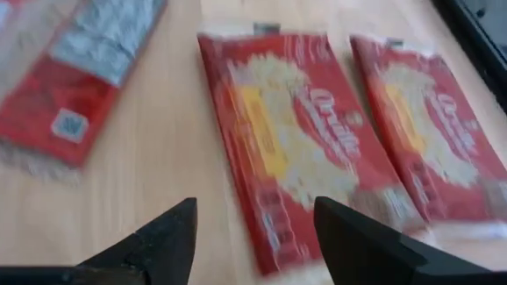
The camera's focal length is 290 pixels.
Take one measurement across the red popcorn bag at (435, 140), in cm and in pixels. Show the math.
True size ≈ 17.2 cm
Edges: (379, 38), (487, 236)
Size in pixels = √((487 - 379)² + (236 - 38)²) = 226 px
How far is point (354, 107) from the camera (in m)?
0.20
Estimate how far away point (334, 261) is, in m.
0.09
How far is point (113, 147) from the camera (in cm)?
14.7
